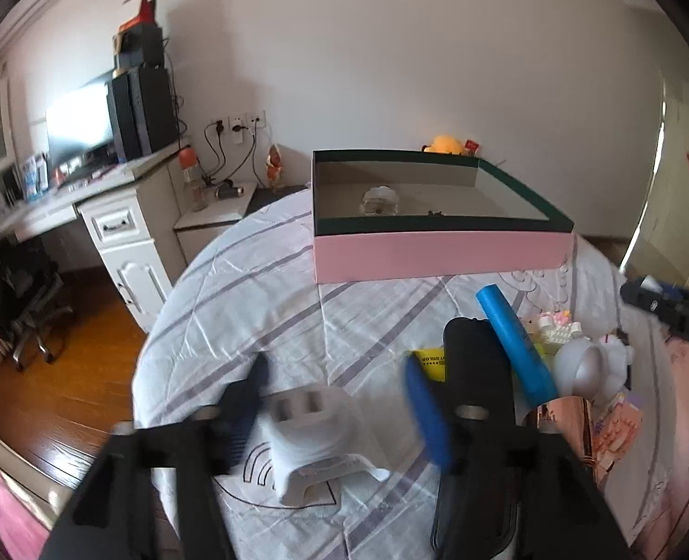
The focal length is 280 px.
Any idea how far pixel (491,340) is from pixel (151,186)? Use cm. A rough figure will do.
Approx. 103 centimetres.
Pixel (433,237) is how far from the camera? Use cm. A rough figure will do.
Approx. 22 centimetres.
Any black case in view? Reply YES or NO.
YES.
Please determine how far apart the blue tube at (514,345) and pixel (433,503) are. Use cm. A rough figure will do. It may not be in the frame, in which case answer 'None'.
Approx. 10 centimetres.
